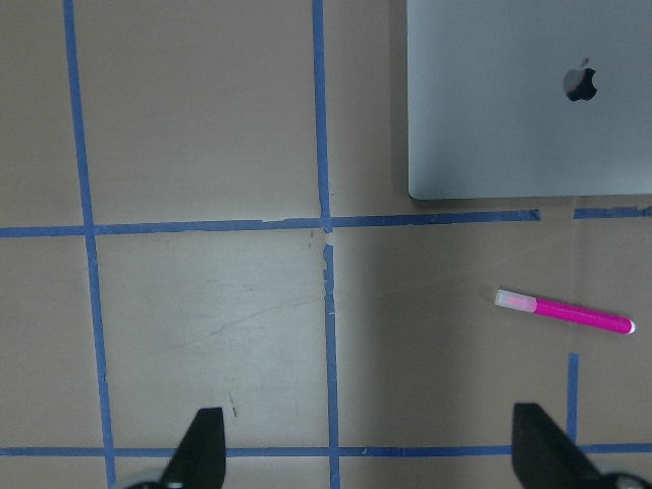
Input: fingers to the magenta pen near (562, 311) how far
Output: 36.2 centimeters
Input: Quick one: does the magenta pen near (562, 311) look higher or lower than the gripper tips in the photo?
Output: higher
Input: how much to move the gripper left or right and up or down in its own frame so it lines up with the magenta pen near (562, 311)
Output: right: 21.3 centimeters and down: 3.6 centimeters
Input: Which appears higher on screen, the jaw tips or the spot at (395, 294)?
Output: the spot at (395, 294)
